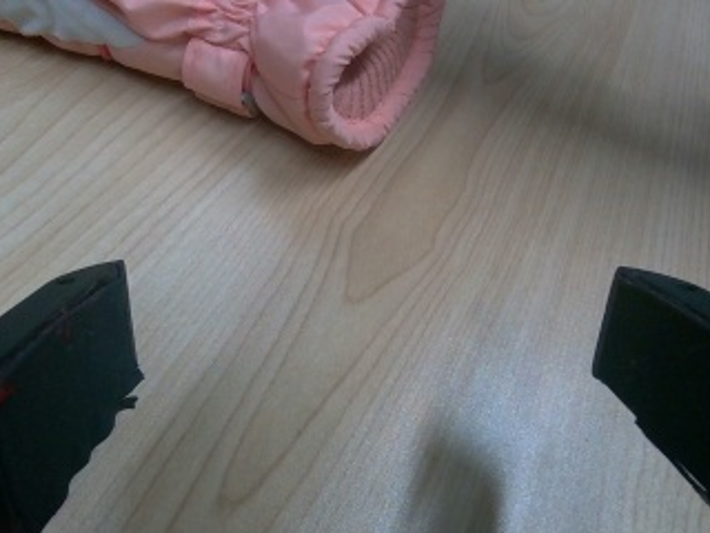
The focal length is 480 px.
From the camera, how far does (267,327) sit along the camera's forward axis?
12.2 centimetres

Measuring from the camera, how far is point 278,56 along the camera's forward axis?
0.14 meters

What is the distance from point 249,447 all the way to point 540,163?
143mm

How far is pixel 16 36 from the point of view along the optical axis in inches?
6.79

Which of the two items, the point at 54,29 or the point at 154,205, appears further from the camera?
the point at 54,29

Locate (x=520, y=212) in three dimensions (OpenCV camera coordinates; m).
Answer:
(0.055, -0.018, 0.164)

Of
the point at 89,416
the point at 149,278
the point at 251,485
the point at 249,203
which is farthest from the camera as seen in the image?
the point at 249,203

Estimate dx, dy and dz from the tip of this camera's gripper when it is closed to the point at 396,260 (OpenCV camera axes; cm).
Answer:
(1.1, -0.9, 2.9)

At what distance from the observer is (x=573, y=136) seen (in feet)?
0.64

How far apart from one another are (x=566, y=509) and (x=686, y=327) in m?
0.06

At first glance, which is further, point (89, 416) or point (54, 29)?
point (54, 29)

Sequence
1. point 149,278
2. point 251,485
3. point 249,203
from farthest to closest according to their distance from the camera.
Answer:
point 249,203, point 149,278, point 251,485

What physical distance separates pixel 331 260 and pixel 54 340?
8.3 cm

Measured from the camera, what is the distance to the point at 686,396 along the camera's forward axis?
73 mm

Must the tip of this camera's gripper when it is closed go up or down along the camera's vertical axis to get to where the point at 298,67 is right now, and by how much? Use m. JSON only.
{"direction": "up", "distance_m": 0.062}

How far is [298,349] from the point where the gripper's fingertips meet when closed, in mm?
21

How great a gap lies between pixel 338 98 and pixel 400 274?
62 millimetres

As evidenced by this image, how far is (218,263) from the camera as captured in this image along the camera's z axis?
131 mm

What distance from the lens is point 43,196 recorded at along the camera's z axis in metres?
0.13

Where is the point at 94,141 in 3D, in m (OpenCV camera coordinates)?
(-0.084, -0.040, 0.148)

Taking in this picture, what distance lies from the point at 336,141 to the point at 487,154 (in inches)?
2.41

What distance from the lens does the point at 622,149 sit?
19.6 cm

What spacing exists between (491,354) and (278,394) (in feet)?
0.19

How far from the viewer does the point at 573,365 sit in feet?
0.43

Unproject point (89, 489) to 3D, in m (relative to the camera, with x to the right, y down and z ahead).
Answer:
(-0.054, 0.045, 0.093)

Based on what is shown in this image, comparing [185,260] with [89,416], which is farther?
[185,260]

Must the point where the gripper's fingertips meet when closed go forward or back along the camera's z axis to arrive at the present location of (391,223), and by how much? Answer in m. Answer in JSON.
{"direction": "forward", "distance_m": 0.037}
